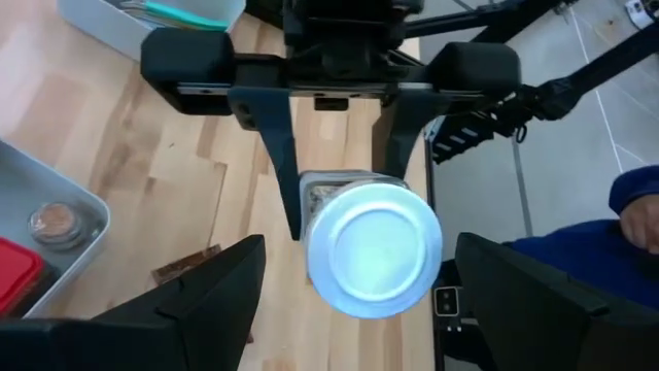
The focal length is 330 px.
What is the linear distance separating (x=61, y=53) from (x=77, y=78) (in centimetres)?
3.7

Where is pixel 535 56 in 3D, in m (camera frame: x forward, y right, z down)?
(2.976, 1.834, -1.193)

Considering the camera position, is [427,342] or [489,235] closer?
[427,342]

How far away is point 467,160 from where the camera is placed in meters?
2.06

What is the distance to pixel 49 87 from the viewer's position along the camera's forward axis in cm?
38.0

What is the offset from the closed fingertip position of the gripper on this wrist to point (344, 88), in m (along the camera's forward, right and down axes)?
(0.069, -0.004, -0.073)

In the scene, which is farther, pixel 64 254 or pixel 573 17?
pixel 573 17

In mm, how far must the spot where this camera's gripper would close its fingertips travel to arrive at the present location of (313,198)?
35

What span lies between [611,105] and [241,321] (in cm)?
466.9

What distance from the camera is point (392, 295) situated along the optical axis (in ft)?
0.35

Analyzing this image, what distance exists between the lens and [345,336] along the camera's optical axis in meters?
0.46

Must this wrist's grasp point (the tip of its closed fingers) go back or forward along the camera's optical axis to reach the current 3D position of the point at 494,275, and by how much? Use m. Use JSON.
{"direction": "back", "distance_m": 0.024}

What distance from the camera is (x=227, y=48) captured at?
15.2 cm

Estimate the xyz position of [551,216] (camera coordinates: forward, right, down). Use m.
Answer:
(2.303, 1.525, 0.197)

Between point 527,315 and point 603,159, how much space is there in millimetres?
3835

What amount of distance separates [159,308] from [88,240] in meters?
0.33

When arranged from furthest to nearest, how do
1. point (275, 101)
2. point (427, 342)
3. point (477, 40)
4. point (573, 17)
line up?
point (573, 17)
point (477, 40)
point (427, 342)
point (275, 101)

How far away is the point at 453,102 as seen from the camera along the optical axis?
0.19 m

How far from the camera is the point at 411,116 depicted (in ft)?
0.56

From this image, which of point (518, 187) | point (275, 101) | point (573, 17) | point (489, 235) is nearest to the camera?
point (275, 101)

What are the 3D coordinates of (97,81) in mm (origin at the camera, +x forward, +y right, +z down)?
(407, -290, -131)

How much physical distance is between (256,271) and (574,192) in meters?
3.11

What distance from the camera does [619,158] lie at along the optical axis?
3.19 meters

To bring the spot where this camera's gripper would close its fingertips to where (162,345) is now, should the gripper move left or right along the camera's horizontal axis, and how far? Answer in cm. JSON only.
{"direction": "left", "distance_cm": 3.8}

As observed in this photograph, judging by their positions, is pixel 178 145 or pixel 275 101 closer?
pixel 275 101

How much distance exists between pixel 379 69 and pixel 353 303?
0.387ft

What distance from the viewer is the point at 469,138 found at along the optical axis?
82.3cm
